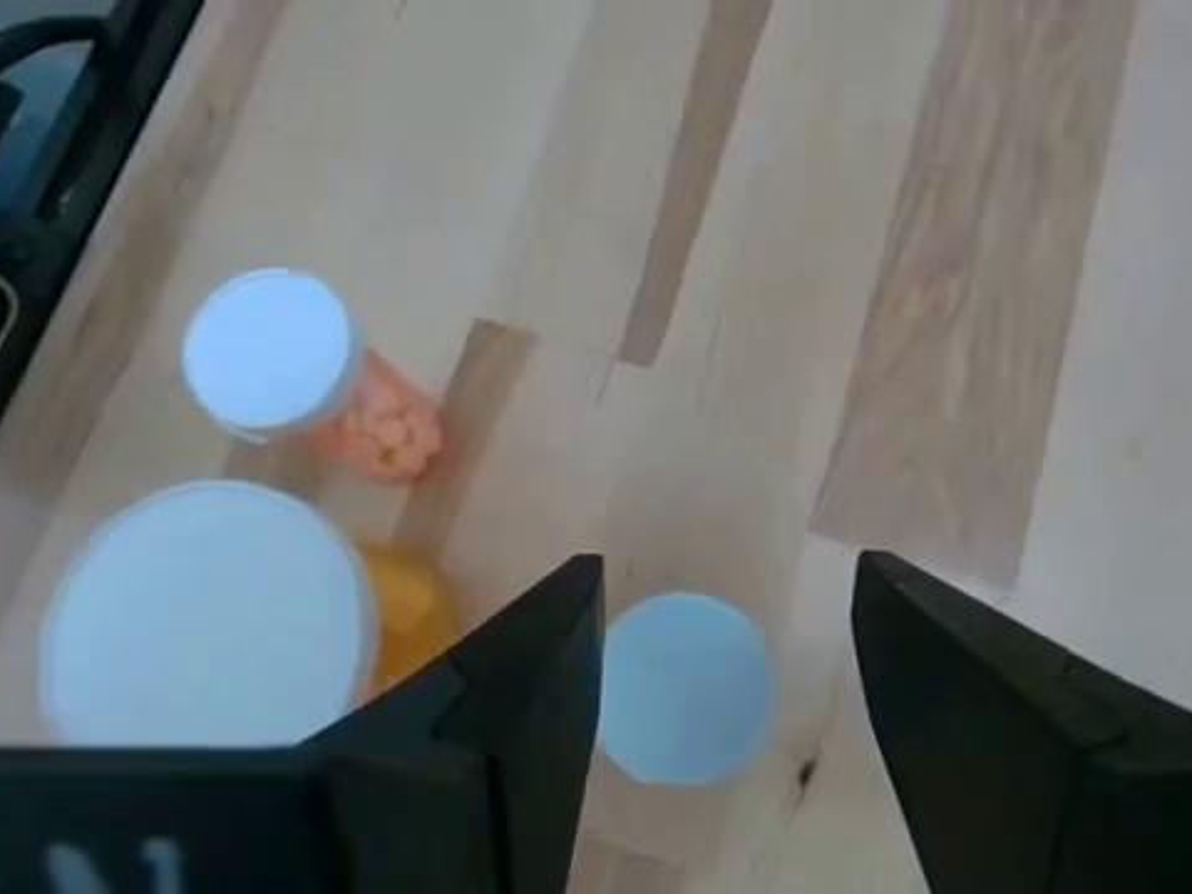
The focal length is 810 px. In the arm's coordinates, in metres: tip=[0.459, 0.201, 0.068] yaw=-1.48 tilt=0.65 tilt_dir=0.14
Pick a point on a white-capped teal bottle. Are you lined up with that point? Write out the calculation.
White-capped teal bottle: pixel (684, 689)
Where the gripper would land if lowered vertically: (736, 593)
Error right in the image ≈ -0.007 m
Error up in the image ≈ -0.013 m
Image right, in the arm's axes = (cos(yaw), sin(yaw)) = (cos(-1.48), sin(-1.48)) = (0.091, -0.996)
Image up, in the arm's axes = (-sin(yaw), cos(yaw)) = (0.996, 0.091)
Move = error right * image right + error up * image up = -0.007 * (0.091, -0.996) + (-0.013) * (0.996, 0.091) = (-0.014, 0.006) m
Goal = tip + move = (0.459, 0.201) + (-0.014, 0.006) = (0.445, 0.207) m
Length of the move = sqrt((-0.014)^2 + 0.006^2) = 0.015 m
Lined up (within 0.02 m)? 0.015 < 0.02, so yes
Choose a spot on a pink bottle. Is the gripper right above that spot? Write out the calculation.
Pink bottle: pixel (301, 373)
Where the gripper would land if lowered vertically: (736, 593)
Error right in the image ≈ -0.065 m
Error up in the image ≈ 0.033 m
Image right, in the arm's axes = (cos(yaw), sin(yaw)) = (cos(-1.48), sin(-1.48)) = (0.091, -0.996)
Image up, in the arm's axes = (-sin(yaw), cos(yaw)) = (0.996, 0.091)
Move = error right * image right + error up * image up = -0.065 * (0.091, -0.996) + 0.033 * (0.996, 0.091) = (0.027, 0.068) m
Goal = tip + move = (0.459, 0.201) + (0.027, 0.068) = (0.486, 0.269) m
Length of the move = sqrt(0.027^2 + 0.068^2) = 0.073 m
Lined up (within 0.02 m)? 0.073 >= 0.02, so no
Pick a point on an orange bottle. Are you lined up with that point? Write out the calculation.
Orange bottle: pixel (227, 612)
Where the gripper would land if lowered vertically: (736, 593)
Error right in the image ≈ -0.071 m
Error up in the image ≈ -0.003 m
Image right, in the arm's axes = (cos(yaw), sin(yaw)) = (cos(-1.48), sin(-1.48)) = (0.091, -0.996)
Image up, in the arm's axes = (-sin(yaw), cos(yaw)) = (0.996, 0.091)
Move = error right * image right + error up * image up = -0.071 * (0.091, -0.996) + (-0.003) * (0.996, 0.091) = (-0.009, 0.070) m
Goal = tip + move = (0.459, 0.201) + (-0.009, 0.070) = (0.450, 0.271) m
Length of the move = sqrt((-0.009)^2 + 0.070^2) = 0.071 m
Lined up (within 0.02 m)? 0.071 >= 0.02, so no
